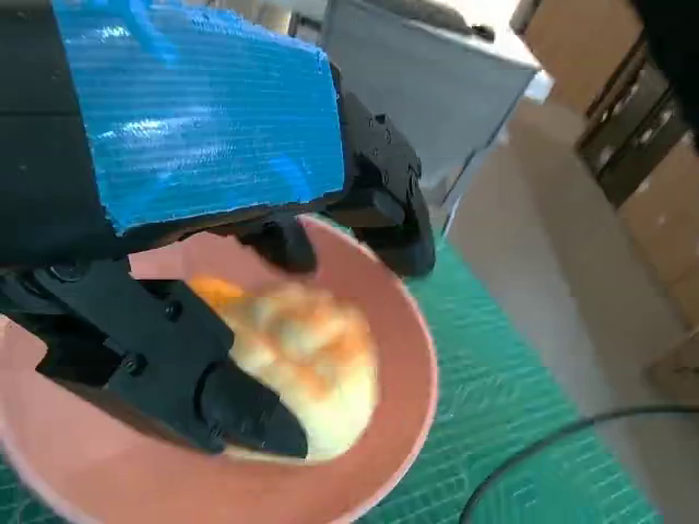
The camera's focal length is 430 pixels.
Please tell me the depth of the bread at [310, 366] as seen from the camera. -> 18.3 centimeters.
Which one's nearer, the point at [85, 444] or the point at [407, 236]? -> The point at [407, 236].
Do you think the point at [245, 275] or the point at [145, 493] is closer to the camera? -> The point at [145, 493].
Please identify which of the point at [104, 503] and the point at [110, 421] is nearest the camera. -> The point at [104, 503].
Check whether the distance from the camera to the point at [390, 409] is below 50 centimeters. Answer yes or no. -> Yes.
